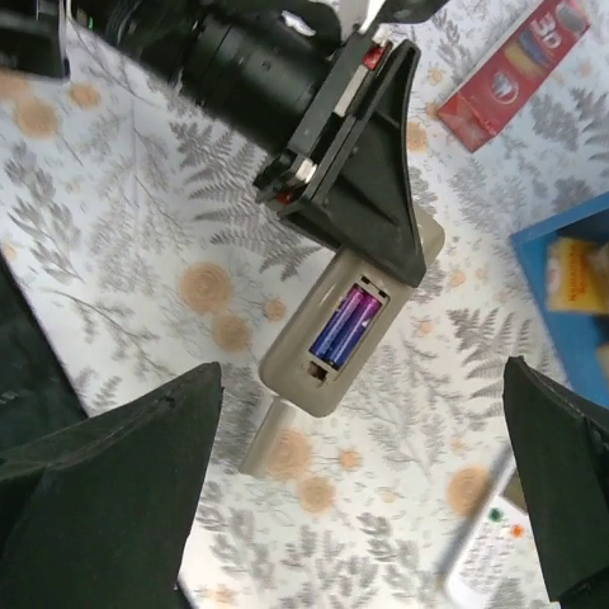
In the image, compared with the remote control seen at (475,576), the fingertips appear higher.
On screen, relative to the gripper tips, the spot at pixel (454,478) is lower.
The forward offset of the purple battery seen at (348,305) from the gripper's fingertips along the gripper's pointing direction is 4 inches.
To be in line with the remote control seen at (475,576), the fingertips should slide 4 inches right.
